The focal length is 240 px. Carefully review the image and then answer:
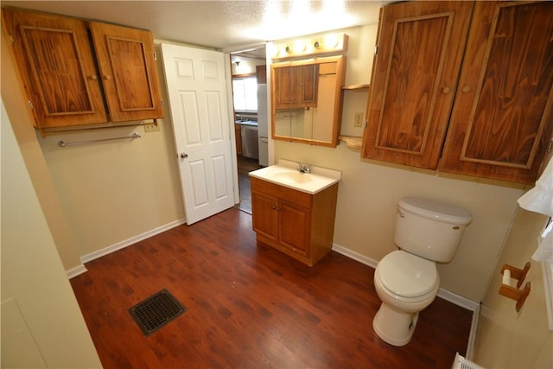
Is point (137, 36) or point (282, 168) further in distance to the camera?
point (282, 168)

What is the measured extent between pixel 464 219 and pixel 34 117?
2.99m

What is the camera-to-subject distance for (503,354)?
1.00 meters

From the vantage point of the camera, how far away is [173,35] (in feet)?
7.64

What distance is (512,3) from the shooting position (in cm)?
116

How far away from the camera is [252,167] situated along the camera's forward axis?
534 cm

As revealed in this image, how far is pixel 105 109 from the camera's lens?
6.58 ft

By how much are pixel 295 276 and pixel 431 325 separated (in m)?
1.05

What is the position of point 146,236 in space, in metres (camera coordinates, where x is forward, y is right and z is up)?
(2.77, -1.49, -0.59)

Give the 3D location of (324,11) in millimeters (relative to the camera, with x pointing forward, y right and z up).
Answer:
(1633, 323, 1164)

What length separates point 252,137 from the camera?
562cm

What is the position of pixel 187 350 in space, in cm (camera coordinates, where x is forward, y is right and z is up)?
(156, -57, -107)

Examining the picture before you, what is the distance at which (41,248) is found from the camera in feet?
2.44

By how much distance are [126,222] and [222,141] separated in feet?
4.65

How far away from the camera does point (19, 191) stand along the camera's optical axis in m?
0.68

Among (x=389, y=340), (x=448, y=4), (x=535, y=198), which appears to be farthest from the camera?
(x=389, y=340)

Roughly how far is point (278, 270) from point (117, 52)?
2303 millimetres

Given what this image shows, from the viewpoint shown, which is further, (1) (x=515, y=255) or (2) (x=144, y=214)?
(2) (x=144, y=214)

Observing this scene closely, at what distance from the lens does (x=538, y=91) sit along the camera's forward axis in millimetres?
1182

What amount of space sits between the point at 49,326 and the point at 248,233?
2102 millimetres

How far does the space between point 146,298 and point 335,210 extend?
1.83 m

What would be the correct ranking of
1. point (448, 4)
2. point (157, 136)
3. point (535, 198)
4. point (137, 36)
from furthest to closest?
point (157, 136) → point (137, 36) → point (448, 4) → point (535, 198)

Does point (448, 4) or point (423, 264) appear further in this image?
point (423, 264)
